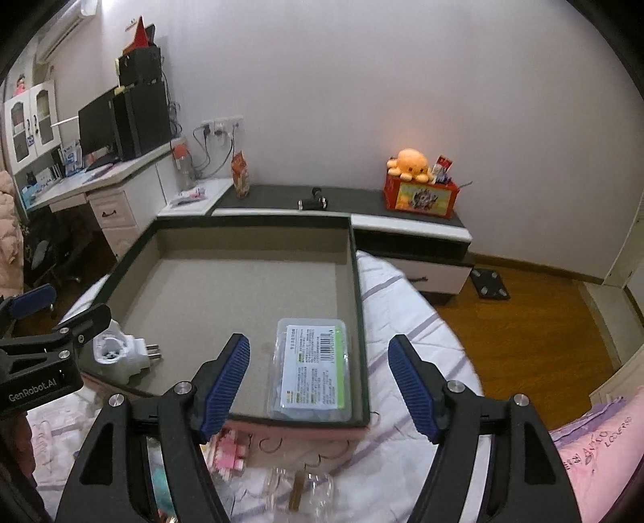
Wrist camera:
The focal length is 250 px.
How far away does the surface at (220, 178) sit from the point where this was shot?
1235 mm

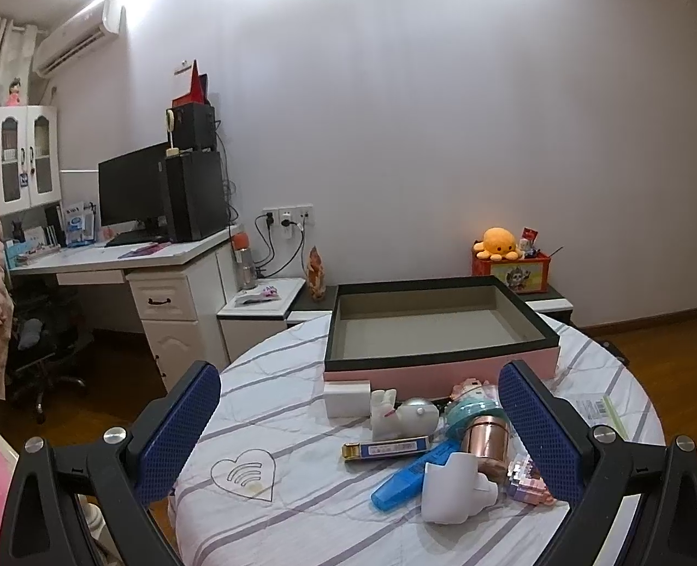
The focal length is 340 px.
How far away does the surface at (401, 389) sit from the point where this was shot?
353 mm

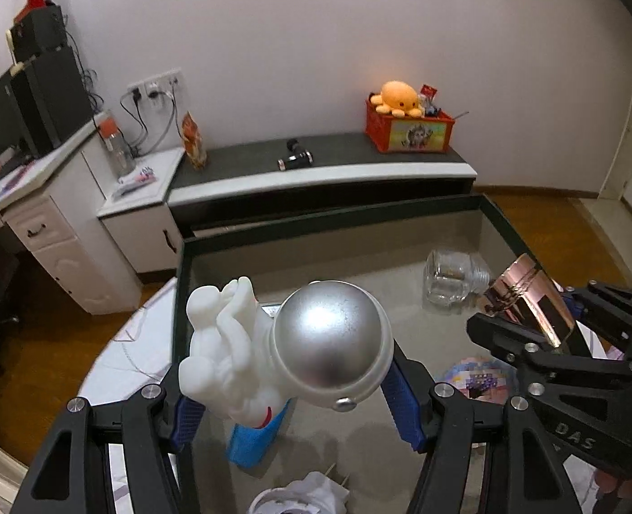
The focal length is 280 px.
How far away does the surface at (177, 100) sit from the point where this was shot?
880 mm

